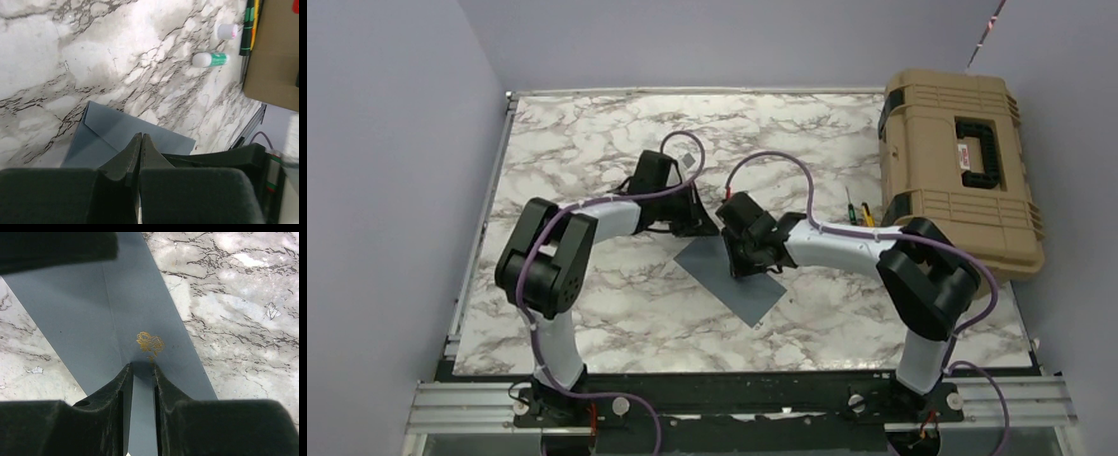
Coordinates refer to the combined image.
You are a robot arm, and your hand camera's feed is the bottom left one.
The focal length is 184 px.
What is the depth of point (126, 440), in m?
0.11
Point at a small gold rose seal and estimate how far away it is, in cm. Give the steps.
Location: (150, 343)
Edge pixels: (141, 331), (157, 352)
Span in pixels = sqrt((157 - 141)**2 + (352 - 331)**2) = 26 px
Real span ~ 2.1 cm
Depth = focal length * real span / span in pixels = 184 * 2.1 / 26 = 14.9 cm
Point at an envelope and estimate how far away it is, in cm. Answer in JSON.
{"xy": [131, 307], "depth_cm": 13.6}
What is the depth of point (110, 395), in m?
0.09
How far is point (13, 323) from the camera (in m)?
0.16
